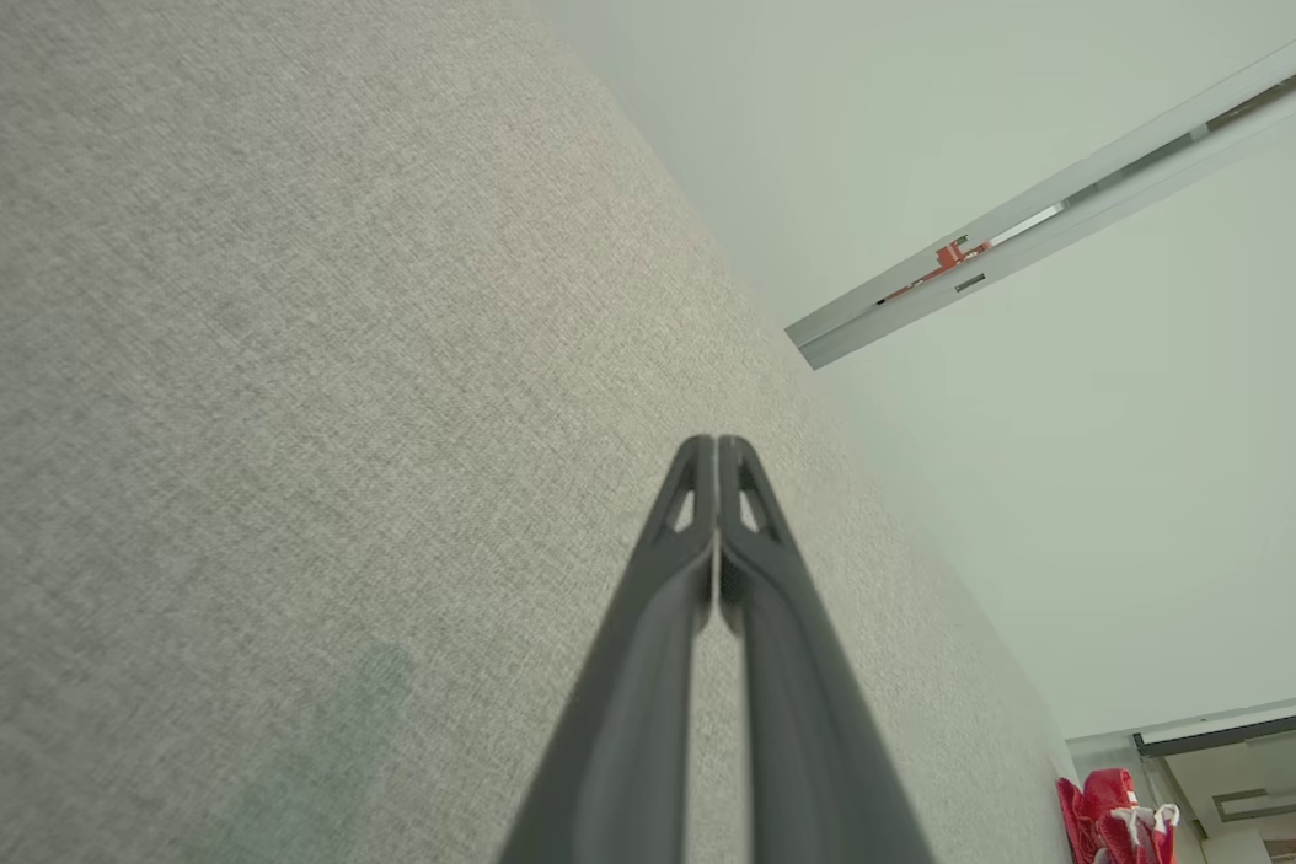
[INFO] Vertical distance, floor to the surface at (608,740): 0.111 meters
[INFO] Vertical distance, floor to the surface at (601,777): 0.112 meters
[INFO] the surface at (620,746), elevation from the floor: 0.112 meters
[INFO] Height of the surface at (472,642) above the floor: 0.000 meters
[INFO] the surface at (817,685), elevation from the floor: 0.124 meters
